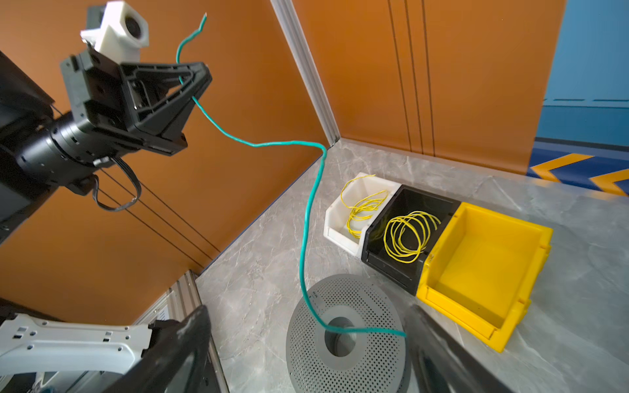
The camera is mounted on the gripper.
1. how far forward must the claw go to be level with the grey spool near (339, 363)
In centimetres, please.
12.7
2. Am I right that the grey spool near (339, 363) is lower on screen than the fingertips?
yes
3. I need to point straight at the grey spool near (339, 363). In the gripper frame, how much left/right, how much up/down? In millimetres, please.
right by 52 / down by 287
